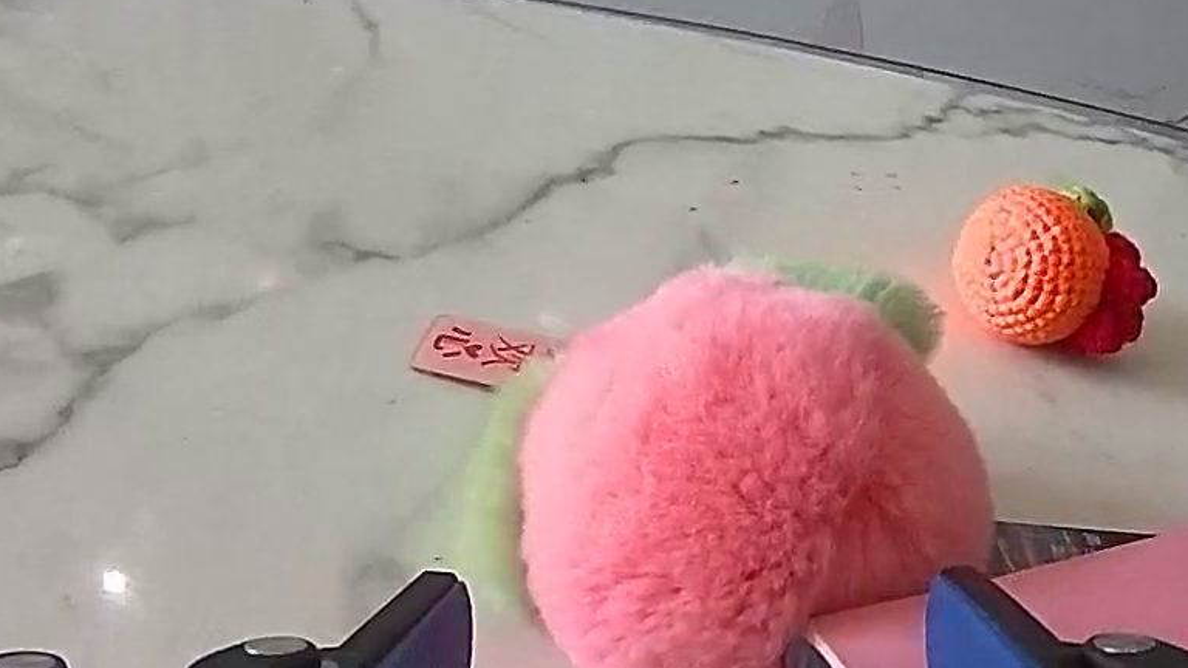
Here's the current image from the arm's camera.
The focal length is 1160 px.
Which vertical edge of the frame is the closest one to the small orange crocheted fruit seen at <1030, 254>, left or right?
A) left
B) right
B)
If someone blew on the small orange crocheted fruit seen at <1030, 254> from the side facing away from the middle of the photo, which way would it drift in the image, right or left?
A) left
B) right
A)
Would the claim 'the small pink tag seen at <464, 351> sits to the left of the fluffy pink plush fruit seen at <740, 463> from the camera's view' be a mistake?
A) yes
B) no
B)
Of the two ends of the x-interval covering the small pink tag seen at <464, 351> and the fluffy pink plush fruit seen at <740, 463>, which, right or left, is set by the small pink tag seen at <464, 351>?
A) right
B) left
B)
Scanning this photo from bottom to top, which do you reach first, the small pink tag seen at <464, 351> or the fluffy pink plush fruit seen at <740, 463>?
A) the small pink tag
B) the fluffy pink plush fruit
B)
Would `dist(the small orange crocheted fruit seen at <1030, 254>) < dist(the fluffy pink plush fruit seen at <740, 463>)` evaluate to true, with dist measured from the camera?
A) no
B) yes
A)
